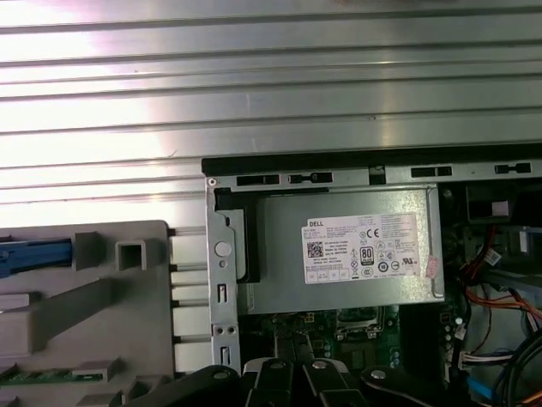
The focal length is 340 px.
<question>How far does the camera sit from the spot at column 141, row 276 (centimeters)? Roughly is fine.</question>
<answer>37 centimeters</answer>
<question>So how far away from us is the spot at column 400, row 64 in this picture (centimeters)? Roughly is fine.</question>
<answer>39 centimeters</answer>
<question>What depth does the camera see the spot at column 142, row 27 at (centimeters)? Roughly is fine.</question>
<answer>39 centimeters</answer>
<question>From the spot at column 400, row 64, how far is the spot at column 141, row 276 (centimeters)? Roughly is fine.</question>
<answer>38 centimeters</answer>
<question>I'd like to know which is nearer the camera: the spot at column 532, row 33 or the spot at column 291, row 165.</question>
<answer>The spot at column 291, row 165</answer>
<question>Estimate how far from the lens the spot at column 39, row 124 is. Measure in centimeters. Roughly is fine.</question>
<answer>38 centimeters</answer>
<question>Range to the spot at column 205, row 136 (centimeters)? Roughly is fine.</question>
<answer>38 centimeters</answer>
